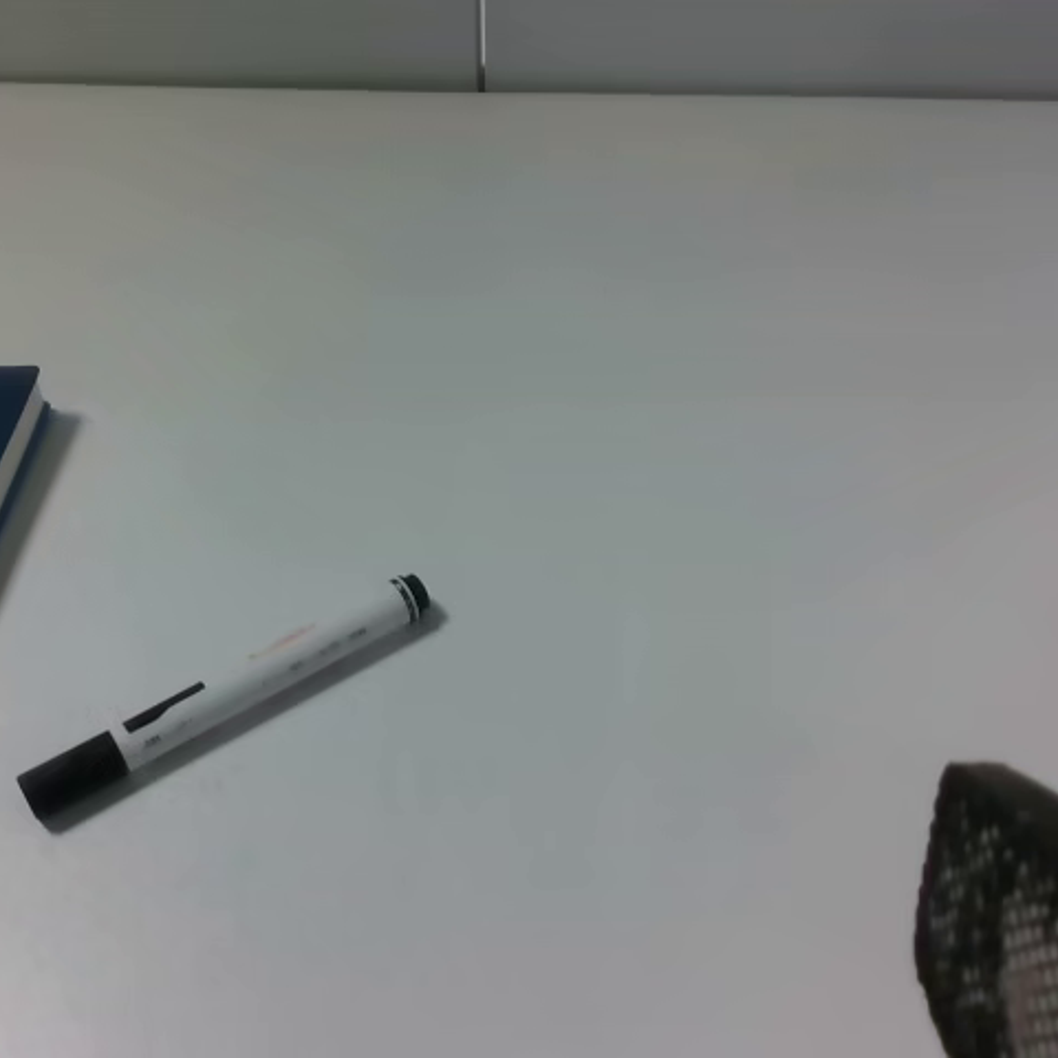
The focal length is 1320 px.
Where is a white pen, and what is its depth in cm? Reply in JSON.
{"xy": [56, 783], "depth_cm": 40.8}
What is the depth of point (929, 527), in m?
0.457
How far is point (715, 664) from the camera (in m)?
0.426
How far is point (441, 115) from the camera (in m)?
0.661
